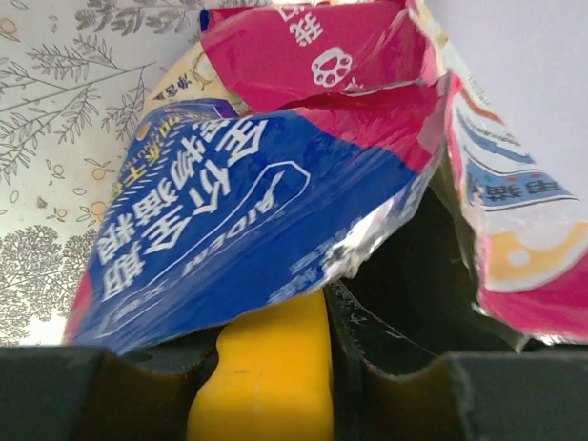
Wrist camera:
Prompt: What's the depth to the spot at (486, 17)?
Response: 23.5 in.

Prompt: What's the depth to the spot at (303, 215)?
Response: 4.0 in.

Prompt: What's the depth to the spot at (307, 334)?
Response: 3.4 in.

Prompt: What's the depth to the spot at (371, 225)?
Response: 3.8 in.

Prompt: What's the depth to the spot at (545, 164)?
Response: 24.5 in.

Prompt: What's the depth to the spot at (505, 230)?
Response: 5.1 in.

